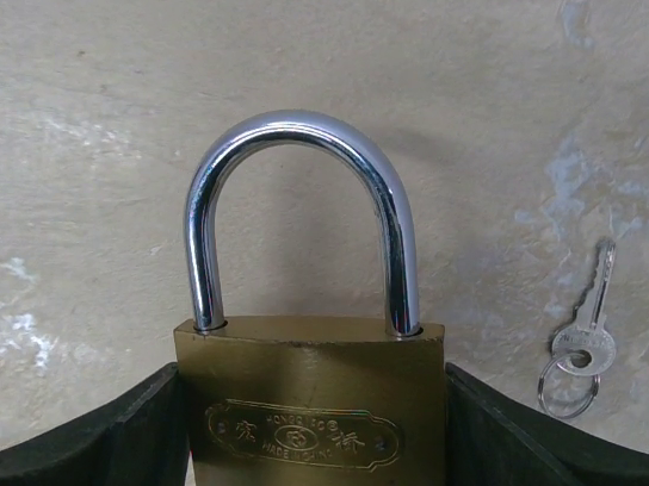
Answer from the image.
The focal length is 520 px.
The spot at pixel 545,452 has a depth from the camera of 0.076 metres.
The camera is separated from the brass padlock seen at 313,430 by 0.119 metres.
The spot at pixel 127,174 sits 0.158 metres from the camera.
Seen from the camera, the spot at pixel 57,188 lies at a depth of 0.159 metres.
From where the picture was taken, the spot at pixel 521,281 is about 0.164 metres away.
The distance between the camera and the spot at pixel 342,205 comes out to 0.160 metres.
From the look of it, the spot at pixel 576,261 is 0.163 metres from the camera.
